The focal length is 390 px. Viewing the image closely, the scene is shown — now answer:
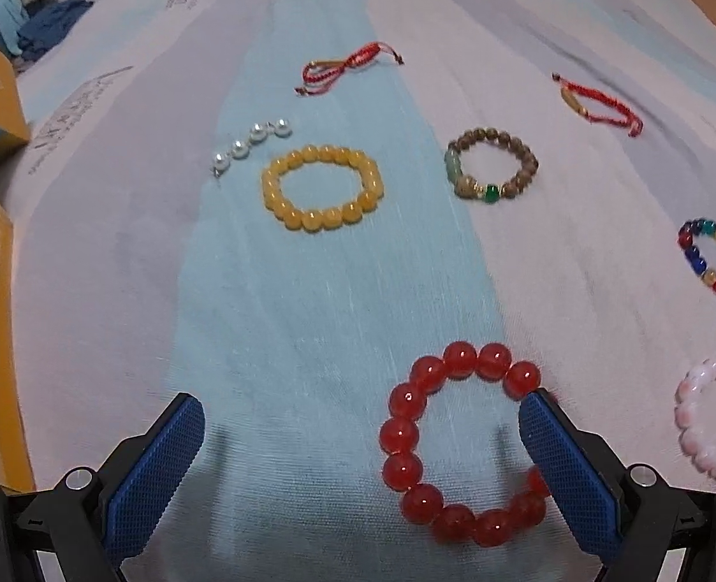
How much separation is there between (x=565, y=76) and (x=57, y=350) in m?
0.449

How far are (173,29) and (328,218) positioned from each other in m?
0.595

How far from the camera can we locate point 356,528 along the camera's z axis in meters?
0.115

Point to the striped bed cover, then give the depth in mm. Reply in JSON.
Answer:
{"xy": [299, 318], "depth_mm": 163}

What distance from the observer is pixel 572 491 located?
0.073 m

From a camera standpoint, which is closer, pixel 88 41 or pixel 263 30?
pixel 263 30

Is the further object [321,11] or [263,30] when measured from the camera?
[321,11]

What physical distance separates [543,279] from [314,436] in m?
0.120

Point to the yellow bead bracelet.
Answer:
(322,187)

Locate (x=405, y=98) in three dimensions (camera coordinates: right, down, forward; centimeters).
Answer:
(3.5, -14.1, 26.1)

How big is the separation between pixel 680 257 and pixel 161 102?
421mm

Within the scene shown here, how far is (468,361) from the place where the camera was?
0.476ft

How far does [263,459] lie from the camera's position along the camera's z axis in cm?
13.0

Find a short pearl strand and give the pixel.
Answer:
(240, 148)

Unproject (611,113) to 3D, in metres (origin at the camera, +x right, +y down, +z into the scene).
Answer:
(0.212, -0.150, 0.255)

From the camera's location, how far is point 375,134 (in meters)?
0.232

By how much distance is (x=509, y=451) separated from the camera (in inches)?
4.98

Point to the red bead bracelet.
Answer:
(460, 442)

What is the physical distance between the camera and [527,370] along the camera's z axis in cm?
14.0

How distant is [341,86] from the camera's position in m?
0.279

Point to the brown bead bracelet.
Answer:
[493, 166]

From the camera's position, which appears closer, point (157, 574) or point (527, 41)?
point (157, 574)
